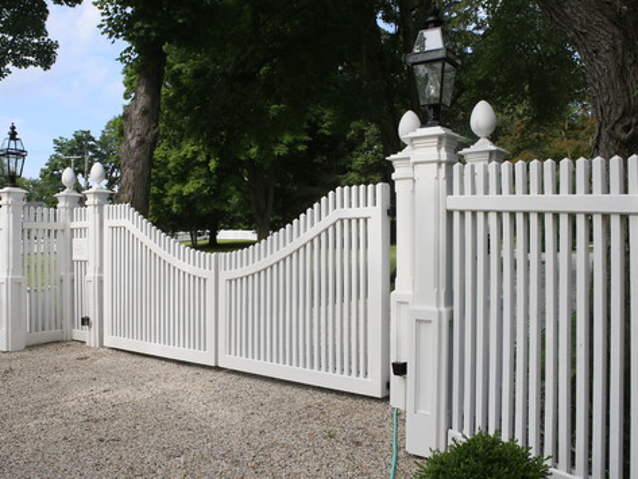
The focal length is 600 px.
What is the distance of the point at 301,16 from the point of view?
13.4m

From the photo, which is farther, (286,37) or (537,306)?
(286,37)

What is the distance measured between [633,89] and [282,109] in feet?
38.6

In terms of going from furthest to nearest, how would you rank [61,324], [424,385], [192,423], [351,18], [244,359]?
[351,18], [61,324], [244,359], [192,423], [424,385]

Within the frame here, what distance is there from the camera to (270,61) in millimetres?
14225

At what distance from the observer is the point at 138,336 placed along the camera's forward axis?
23.5 ft

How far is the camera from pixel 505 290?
3.48 meters

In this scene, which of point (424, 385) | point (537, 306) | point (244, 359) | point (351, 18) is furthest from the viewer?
point (351, 18)

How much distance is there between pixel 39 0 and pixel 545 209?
493 inches

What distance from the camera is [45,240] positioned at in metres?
7.88

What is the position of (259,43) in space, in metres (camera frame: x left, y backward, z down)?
(1.37, -13.80, -4.48)

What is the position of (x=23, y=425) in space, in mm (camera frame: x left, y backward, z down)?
(2296, -4547, 1447)

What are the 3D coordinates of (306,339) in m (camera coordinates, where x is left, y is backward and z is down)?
(0.12, -5.59, 0.93)

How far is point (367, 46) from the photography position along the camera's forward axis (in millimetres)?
13278

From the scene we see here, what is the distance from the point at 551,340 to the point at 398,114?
45.5ft

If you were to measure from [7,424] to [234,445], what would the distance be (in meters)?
1.91

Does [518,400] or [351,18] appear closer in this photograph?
[518,400]

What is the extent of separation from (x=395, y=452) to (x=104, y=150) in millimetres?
66309

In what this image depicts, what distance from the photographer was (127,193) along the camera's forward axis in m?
9.80

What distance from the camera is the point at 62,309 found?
8.08 m

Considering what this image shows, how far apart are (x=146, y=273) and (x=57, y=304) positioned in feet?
6.09

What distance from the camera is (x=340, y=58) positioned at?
1395 centimetres
